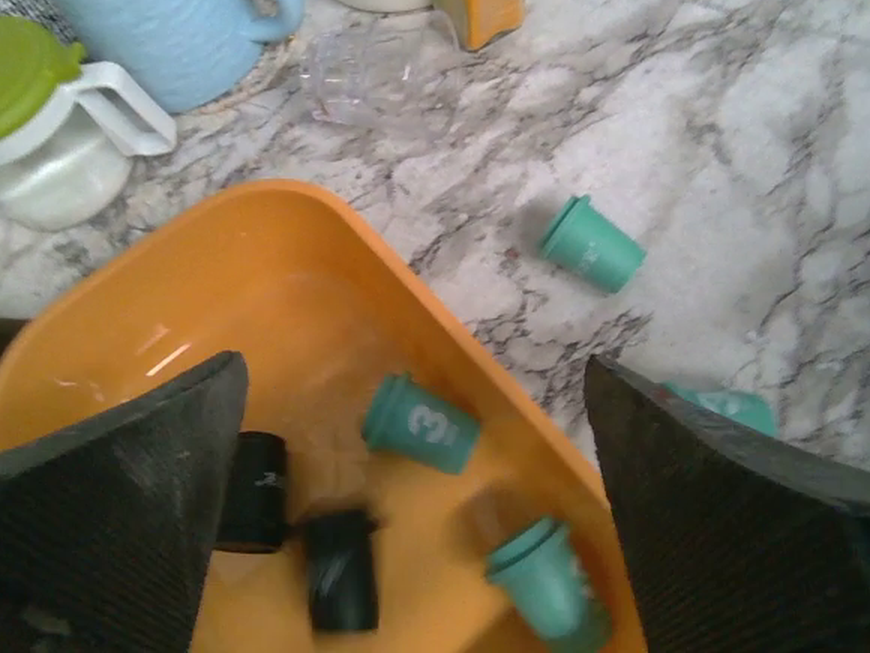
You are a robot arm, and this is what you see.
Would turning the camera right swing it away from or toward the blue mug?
away from
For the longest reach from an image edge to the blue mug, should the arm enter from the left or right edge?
right
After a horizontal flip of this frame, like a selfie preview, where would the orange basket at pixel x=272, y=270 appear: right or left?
right
